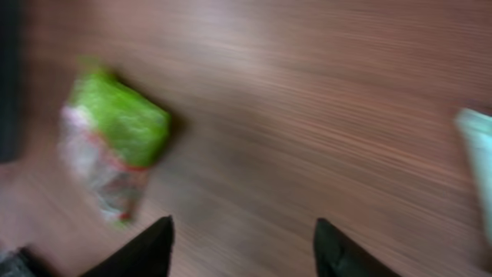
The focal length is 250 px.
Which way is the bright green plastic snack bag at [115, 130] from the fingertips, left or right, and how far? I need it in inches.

Left by 5.5 inches

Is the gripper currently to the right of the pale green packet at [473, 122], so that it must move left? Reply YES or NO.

NO

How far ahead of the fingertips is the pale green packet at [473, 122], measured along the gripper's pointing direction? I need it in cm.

7.3 centimetres

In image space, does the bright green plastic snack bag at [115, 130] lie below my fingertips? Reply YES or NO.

NO

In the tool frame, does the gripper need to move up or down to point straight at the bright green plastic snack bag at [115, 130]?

Down

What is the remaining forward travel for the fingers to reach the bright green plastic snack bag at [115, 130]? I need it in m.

0.175 metres

